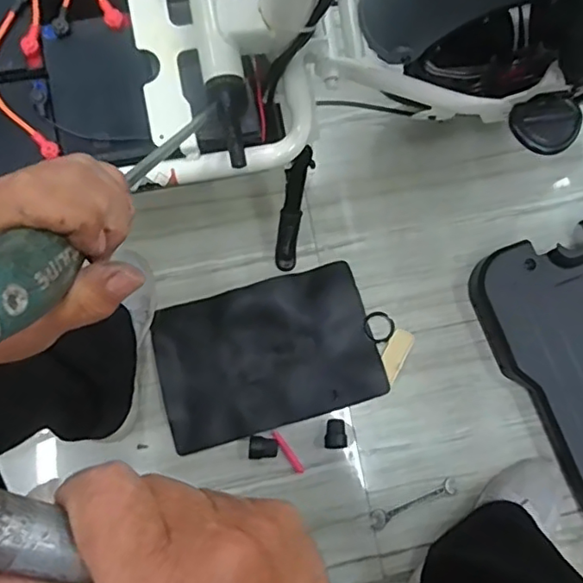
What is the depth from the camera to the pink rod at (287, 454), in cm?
75.1
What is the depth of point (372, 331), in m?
0.775
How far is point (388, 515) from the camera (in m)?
0.723
